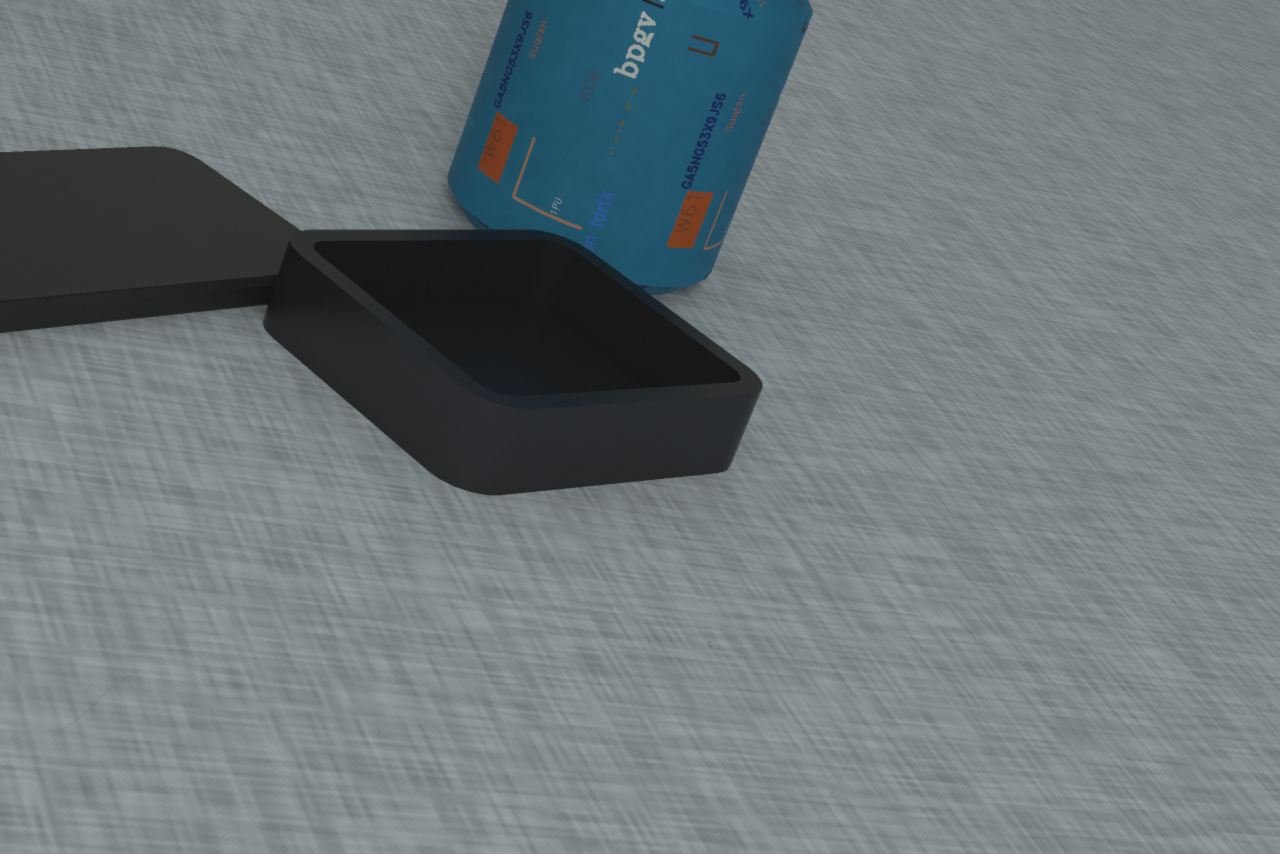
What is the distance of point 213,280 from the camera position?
25.59 inches

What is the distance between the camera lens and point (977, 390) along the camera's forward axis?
0.796 m

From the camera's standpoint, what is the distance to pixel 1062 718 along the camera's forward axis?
61.8 centimetres

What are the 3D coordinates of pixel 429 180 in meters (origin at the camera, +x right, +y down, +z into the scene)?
(-0.062, -0.073, 0.792)

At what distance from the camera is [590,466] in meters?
0.636

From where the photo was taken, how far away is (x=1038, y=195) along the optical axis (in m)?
1.014

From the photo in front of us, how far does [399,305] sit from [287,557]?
144 millimetres

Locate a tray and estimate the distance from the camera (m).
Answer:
[511, 345], 0.693 m

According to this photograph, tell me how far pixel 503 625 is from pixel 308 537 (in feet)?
0.150

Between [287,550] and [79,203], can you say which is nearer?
[287,550]

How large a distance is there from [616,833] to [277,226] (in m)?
0.246

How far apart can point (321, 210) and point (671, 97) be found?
0.101m

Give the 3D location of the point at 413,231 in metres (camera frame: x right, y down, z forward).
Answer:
(-0.058, -0.050, 0.684)

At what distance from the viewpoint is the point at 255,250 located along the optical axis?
0.676 metres

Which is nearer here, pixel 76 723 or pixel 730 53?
pixel 76 723

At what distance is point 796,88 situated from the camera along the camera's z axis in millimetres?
1030

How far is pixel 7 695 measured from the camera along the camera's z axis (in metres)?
0.476

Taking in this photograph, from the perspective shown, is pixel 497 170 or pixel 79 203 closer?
pixel 79 203
